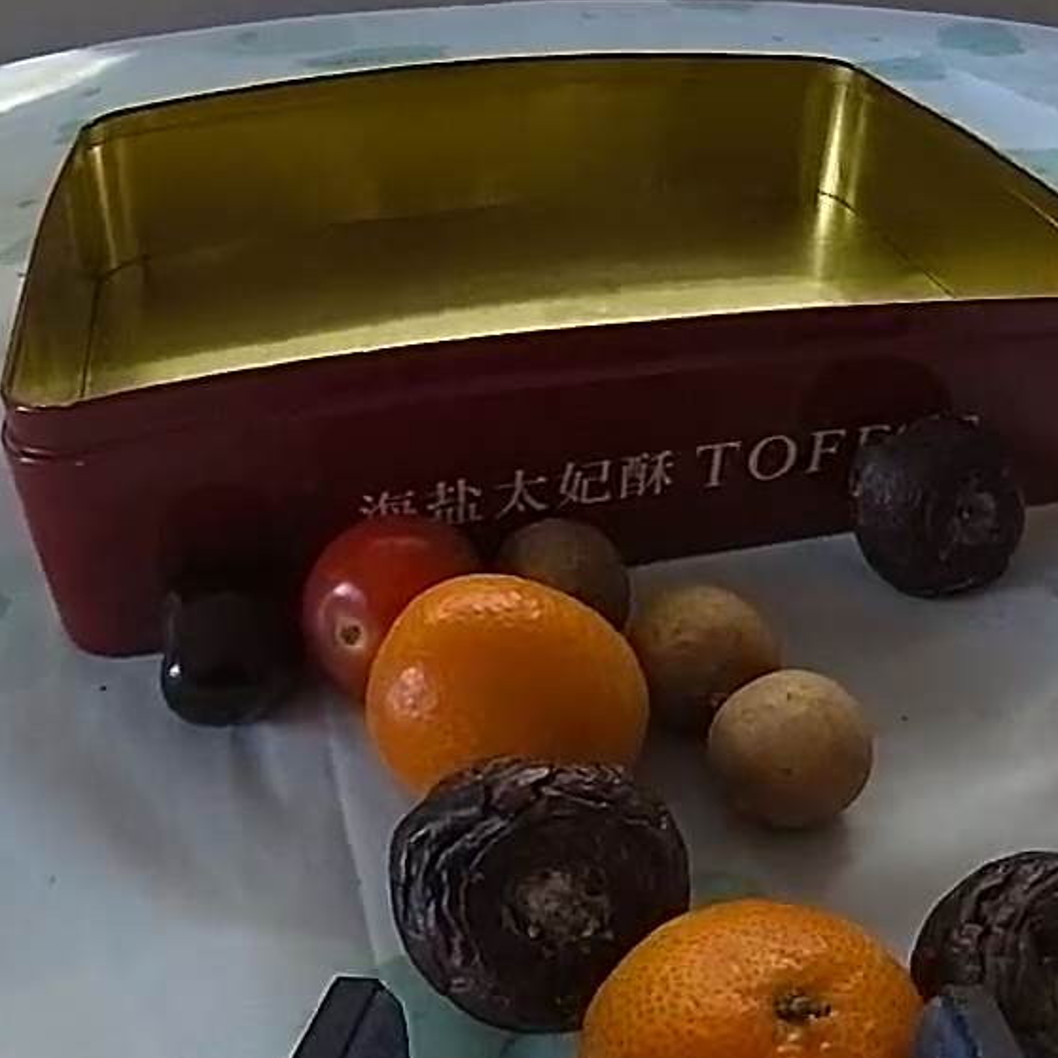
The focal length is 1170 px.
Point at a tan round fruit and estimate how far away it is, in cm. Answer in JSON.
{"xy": [793, 740], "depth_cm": 16.7}
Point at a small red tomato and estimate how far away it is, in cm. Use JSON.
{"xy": [383, 561], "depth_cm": 17.7}
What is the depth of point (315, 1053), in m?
0.10
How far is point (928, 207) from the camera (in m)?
0.31
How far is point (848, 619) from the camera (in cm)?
21.4
